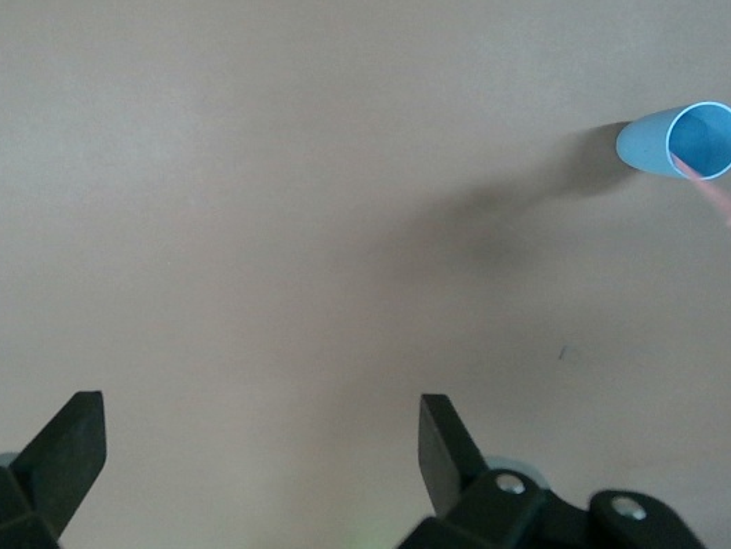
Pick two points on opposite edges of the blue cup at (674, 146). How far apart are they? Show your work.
Physical size ≈ 6.7 cm
Opposite edges: (674, 109), (674, 175)
Size in the image = 175 - 109 = 66 px
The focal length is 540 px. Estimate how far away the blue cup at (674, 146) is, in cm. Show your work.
Distance = focal length × physical size / size in the image = 540 × 6.7 / 66 = 54.8 cm
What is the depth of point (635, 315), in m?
0.661
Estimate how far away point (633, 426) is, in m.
0.679
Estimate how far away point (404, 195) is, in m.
0.638
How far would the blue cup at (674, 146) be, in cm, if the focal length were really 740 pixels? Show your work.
Distance = focal length × physical size / size in the image = 740 × 6.7 / 66 = 75.1 cm
